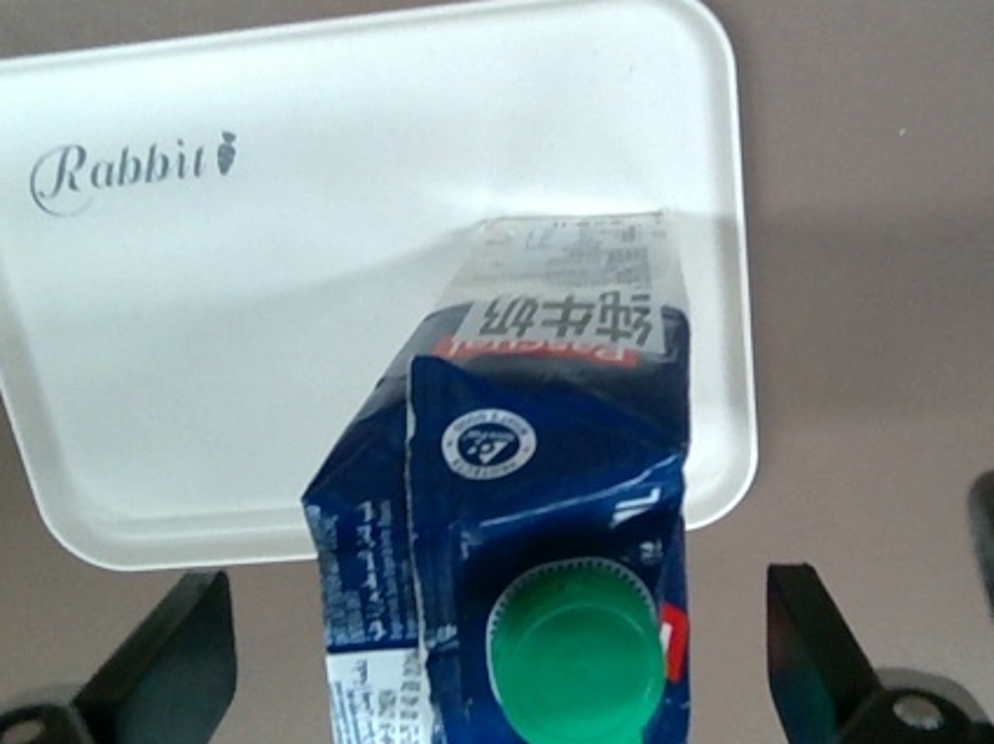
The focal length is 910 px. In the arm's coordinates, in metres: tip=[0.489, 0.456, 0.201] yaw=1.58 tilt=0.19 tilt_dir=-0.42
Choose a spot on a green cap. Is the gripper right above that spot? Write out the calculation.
Green cap: at (578, 651)
Where the gripper would land: (500, 581)
Gap right in the image: about 0.014 m
Gap up in the image: about -0.004 m
Image right, in the arm's axes = (cos(yaw), sin(yaw)) = (cos(1.58), sin(1.58)) = (-0.009, 1.000)
Image up, in the arm's axes = (-sin(yaw), cos(yaw)) = (-1.000, -0.009)
Move = gap right * image right + gap up * image up = 0.014 * (-0.009, 1.000) + (-0.004) * (-1.000, -0.009) = (0.004, 0.014) m
New position = tip + move = (0.489, 0.456) + (0.004, 0.014) = (0.493, 0.470) m
Distance to move = sqrt(0.004^2 + 0.014^2) = 0.015 m
Lined up (within 0.02 m)? 0.015 < 0.02, so yes
